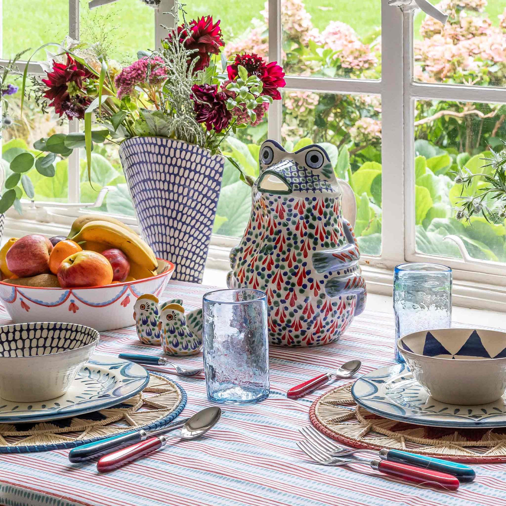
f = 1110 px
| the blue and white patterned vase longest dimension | 27 cm. |
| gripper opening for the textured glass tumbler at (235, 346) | 8 cm. |
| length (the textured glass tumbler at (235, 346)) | 14 cm. |
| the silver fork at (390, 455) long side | 19 cm. |
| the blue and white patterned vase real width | 16 cm. |
